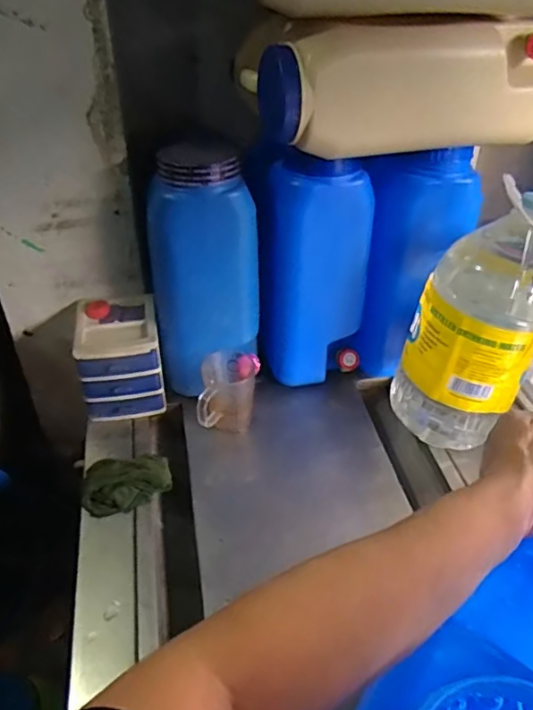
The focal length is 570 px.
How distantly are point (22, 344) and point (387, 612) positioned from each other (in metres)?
0.903

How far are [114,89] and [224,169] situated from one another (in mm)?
195

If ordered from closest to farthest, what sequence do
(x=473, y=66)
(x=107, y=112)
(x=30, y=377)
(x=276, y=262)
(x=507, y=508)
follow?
(x=507, y=508), (x=473, y=66), (x=107, y=112), (x=276, y=262), (x=30, y=377)

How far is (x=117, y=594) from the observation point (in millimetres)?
738

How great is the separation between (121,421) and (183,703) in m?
0.756

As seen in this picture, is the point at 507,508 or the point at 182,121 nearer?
the point at 507,508

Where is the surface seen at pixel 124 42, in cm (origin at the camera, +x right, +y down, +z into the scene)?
(-22.5, -49.5, 89.7)

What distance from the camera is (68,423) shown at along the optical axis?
1149 mm

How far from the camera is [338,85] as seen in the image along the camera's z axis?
719mm

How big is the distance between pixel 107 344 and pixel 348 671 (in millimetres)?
715

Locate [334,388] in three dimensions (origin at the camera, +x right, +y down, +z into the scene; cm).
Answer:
(12.7, 6.2, 105.0)

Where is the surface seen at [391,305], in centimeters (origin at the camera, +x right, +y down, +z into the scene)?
(21.4, -8.5, 97.2)

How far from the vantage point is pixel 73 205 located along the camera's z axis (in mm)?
909

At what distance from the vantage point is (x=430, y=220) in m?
0.892

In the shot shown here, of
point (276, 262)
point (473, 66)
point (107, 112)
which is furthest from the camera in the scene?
point (276, 262)

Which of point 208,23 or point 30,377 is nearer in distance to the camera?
point 208,23

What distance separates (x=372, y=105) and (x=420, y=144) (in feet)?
0.330

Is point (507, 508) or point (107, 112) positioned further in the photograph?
point (107, 112)

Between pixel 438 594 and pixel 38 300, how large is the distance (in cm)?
87.4

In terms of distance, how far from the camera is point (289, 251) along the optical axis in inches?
35.88

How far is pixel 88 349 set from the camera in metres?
0.901

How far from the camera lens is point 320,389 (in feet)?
3.441

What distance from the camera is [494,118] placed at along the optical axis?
804 millimetres
